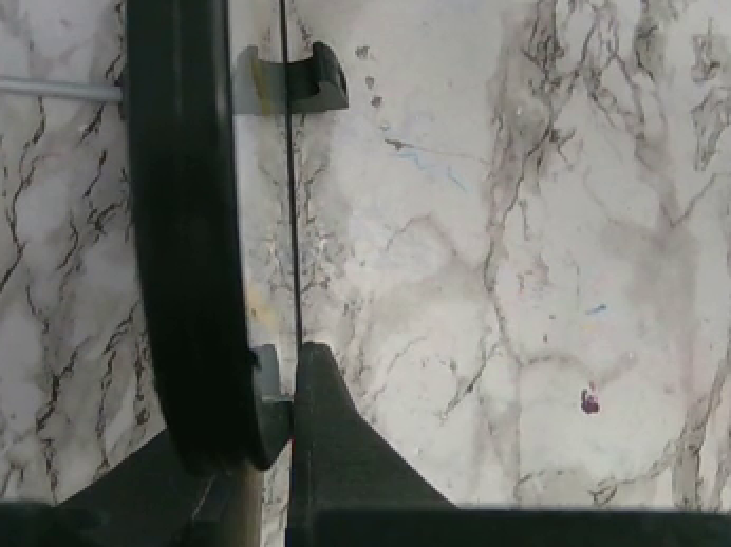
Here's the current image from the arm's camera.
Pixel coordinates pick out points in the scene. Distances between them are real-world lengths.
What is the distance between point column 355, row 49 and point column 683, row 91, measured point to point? about 6.3 inches
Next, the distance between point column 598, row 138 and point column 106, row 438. about 8.8 inches
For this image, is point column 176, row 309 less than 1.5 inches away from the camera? nope
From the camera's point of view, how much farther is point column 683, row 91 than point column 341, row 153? about 3.2 inches
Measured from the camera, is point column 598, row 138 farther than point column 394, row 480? yep
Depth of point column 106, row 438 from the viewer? about 9.3 inches
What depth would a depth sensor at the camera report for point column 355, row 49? about 11.6 inches
